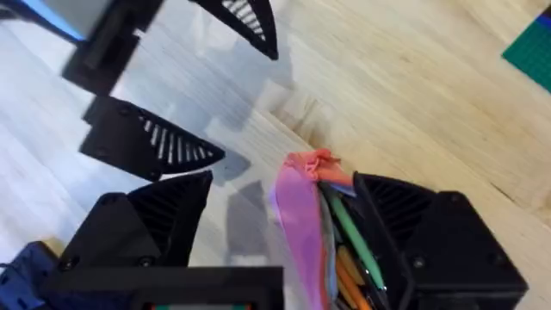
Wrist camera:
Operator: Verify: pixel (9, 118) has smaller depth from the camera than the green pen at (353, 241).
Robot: no
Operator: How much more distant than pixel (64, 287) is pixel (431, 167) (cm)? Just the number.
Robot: 23.8
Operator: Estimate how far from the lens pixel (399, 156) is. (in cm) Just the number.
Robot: 34.2
